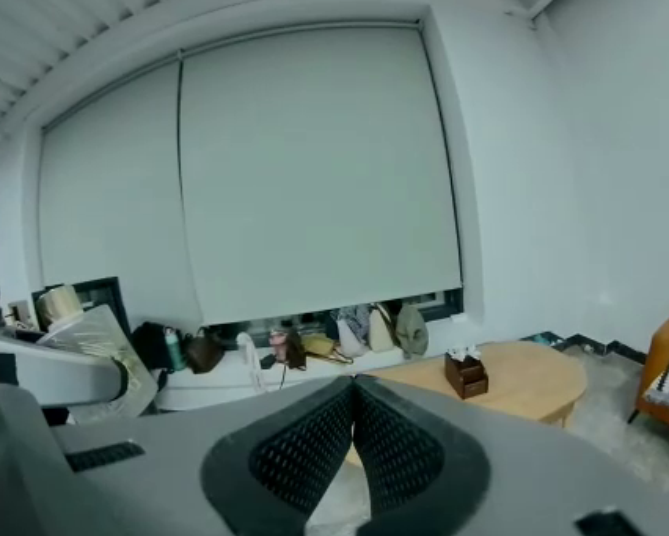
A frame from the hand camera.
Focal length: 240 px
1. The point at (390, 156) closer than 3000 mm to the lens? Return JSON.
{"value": true}
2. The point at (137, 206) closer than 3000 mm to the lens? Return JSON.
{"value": true}
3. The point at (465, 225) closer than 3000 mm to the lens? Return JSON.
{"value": true}
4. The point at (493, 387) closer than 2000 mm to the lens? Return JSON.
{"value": true}
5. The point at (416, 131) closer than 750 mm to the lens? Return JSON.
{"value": false}
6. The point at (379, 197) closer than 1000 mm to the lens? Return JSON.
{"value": false}
